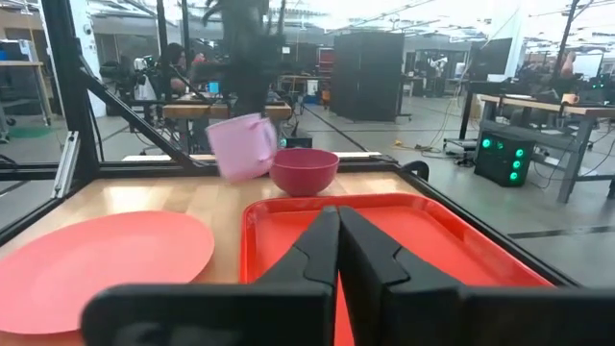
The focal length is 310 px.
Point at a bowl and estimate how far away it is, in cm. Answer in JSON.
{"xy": [308, 171], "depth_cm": 59.5}
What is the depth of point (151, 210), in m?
0.51
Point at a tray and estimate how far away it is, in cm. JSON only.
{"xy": [410, 216], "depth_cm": 56.5}
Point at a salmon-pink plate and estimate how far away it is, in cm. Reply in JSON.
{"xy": [141, 246], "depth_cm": 44.5}
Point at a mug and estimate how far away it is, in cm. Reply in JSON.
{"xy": [242, 135], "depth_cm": 46.4}
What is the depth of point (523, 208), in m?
3.13
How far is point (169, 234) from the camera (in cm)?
48.0
